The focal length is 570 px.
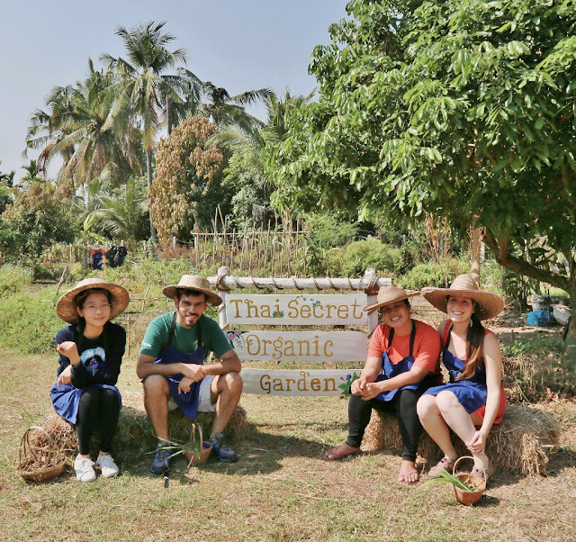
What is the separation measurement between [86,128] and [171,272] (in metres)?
21.0

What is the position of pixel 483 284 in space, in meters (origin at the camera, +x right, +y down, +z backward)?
(3.91, 0.28, -11.43)

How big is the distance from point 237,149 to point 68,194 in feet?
45.4

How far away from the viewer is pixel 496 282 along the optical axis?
10.9 meters

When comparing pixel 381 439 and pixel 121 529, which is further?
pixel 381 439

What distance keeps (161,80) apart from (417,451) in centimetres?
2509

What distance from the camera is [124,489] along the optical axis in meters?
3.45

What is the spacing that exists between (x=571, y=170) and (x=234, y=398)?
3576 millimetres

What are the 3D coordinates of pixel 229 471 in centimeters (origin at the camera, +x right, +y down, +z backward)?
(-38, 132, -378)

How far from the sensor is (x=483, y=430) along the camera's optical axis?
3381mm

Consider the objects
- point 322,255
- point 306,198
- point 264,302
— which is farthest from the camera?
point 322,255

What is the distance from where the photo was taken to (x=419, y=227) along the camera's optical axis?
42.8 ft

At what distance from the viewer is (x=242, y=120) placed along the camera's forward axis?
88.4ft

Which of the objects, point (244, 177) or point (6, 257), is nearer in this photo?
point (6, 257)

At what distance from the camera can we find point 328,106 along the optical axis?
5727 mm

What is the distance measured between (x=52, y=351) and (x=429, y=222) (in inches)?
258

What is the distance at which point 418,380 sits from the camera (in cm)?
373

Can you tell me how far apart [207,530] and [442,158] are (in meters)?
2.99

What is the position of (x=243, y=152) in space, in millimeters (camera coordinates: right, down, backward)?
(-1659, -4407, -21312)

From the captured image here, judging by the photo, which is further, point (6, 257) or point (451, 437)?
point (6, 257)

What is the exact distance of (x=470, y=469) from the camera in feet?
12.0

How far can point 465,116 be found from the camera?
408 cm

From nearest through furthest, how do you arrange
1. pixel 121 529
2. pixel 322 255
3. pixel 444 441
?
1. pixel 121 529
2. pixel 444 441
3. pixel 322 255
